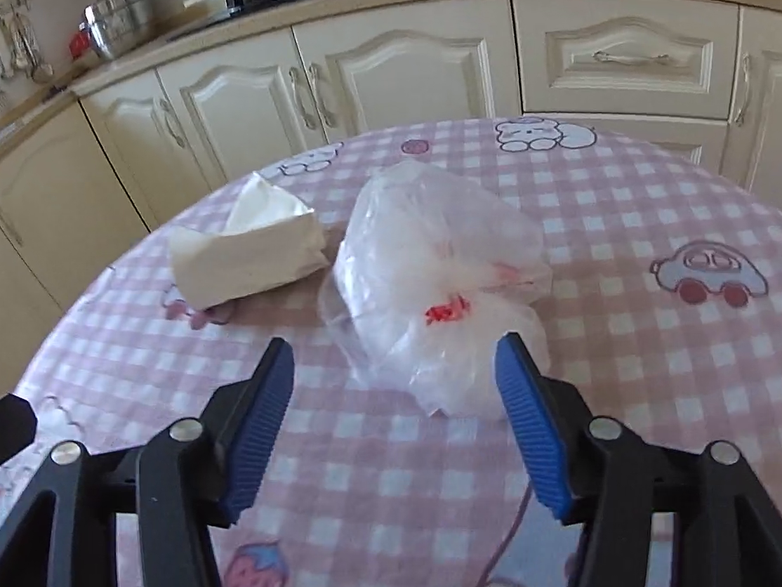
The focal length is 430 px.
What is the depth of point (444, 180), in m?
0.19
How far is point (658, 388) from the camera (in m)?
0.15
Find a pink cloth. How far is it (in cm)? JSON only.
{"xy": [394, 544], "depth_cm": 12.9}
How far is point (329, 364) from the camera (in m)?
0.20
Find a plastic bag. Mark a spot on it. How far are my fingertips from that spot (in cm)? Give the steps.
Where the fingertips would meet: pixel (396, 355), depth ≈ 12.9 cm
Plastic bag: pixel (441, 268), depth ≈ 16.8 cm
Forward = object depth - fingertip depth = 16.8 - 12.9 = 3.9 cm
Right of the fingertips ≈ 1.8 cm
Down from the fingertips ≈ -2.4 cm
Total distance = √(forward² + right² + down²) = √(3.9² + 1.8² + (-2.4)²) = 4.9 cm
